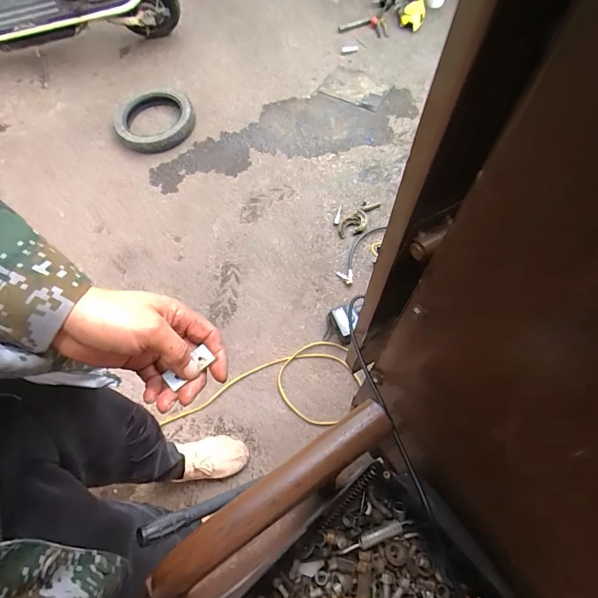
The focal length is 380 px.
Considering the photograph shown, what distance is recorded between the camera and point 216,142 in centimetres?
165.3

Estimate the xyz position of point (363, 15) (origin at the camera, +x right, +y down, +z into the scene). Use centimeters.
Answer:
(29.8, -131.3, 176.6)

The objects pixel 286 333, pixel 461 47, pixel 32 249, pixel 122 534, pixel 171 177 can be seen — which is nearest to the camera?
pixel 461 47

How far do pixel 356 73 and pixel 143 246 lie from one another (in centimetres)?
120.7

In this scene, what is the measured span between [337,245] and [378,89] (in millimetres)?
798

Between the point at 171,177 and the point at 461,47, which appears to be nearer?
the point at 461,47

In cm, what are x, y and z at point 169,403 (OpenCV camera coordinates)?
(-11.6, 9.4, 34.1)

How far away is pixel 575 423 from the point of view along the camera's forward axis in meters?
0.431

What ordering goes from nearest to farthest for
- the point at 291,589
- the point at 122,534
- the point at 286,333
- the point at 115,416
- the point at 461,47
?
the point at 461,47 → the point at 291,589 → the point at 122,534 → the point at 115,416 → the point at 286,333

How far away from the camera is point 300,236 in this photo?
146.0 cm

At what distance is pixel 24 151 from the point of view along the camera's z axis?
5.558 ft

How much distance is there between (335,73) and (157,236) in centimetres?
109.1

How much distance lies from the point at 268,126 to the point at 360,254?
73.4cm

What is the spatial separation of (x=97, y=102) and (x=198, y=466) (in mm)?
1604

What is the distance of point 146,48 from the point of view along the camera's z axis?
1.765 meters

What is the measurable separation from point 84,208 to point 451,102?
67.21 inches

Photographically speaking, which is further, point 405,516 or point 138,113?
point 138,113

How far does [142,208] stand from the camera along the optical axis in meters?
1.549

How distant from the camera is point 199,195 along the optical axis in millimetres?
1551

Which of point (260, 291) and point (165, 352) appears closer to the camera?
point (165, 352)

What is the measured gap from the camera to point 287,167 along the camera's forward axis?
5.181ft

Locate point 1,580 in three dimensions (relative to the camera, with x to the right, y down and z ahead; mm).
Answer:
(-209, 198, 268)

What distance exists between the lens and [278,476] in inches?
14.52
